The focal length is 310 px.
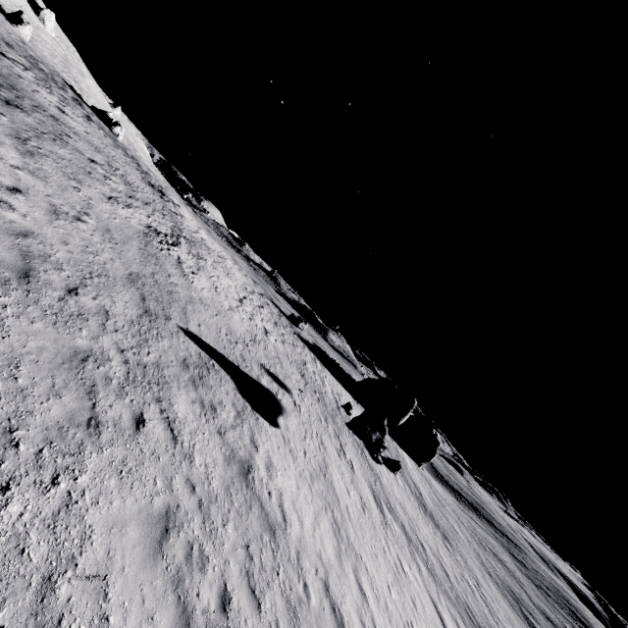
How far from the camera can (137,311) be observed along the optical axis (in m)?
10.9

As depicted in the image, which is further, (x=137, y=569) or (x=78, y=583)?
(x=137, y=569)

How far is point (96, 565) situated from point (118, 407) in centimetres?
315

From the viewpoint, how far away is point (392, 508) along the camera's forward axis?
23438 mm

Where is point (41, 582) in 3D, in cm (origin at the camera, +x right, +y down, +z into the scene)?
(-364, 359, 420)

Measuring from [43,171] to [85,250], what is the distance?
3.99m

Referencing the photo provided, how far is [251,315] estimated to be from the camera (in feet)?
79.8

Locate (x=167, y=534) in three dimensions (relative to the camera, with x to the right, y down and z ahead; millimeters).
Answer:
(-2905, 4363, 6219)

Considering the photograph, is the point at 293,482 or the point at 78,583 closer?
the point at 78,583

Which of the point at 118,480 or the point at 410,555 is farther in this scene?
the point at 410,555

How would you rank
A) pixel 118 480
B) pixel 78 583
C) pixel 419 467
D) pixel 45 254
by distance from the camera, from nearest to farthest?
pixel 78 583, pixel 118 480, pixel 45 254, pixel 419 467

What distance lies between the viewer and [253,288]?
33781mm

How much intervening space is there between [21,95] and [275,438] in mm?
19219

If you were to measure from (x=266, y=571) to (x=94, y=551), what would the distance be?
465 centimetres

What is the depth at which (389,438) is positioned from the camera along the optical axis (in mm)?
46000

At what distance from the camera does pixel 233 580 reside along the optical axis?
6.89 m

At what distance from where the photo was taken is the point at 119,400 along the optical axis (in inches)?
291

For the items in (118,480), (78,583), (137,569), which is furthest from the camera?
(118,480)

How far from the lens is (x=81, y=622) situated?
4.29 m

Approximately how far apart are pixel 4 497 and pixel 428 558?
2728cm

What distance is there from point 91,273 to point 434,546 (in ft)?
109

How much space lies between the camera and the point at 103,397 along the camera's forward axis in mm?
7055

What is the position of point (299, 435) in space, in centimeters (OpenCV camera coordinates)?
(-74, 634, 1644)
